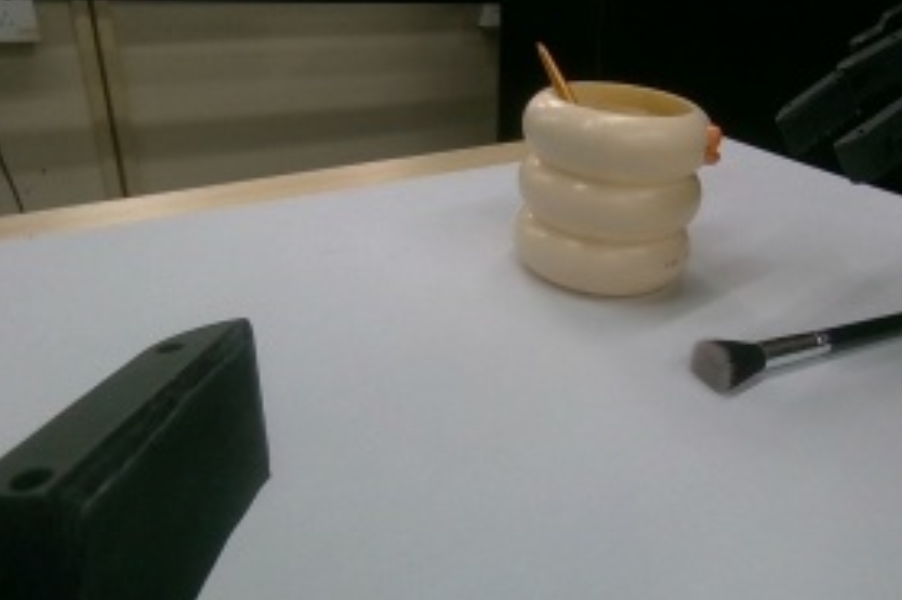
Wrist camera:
the cream cup grasp width (cm): 9.5
the cream cup at (608, 192) ↔ the black-handled makeup brush at (806, 348) distance (cm): 12.3
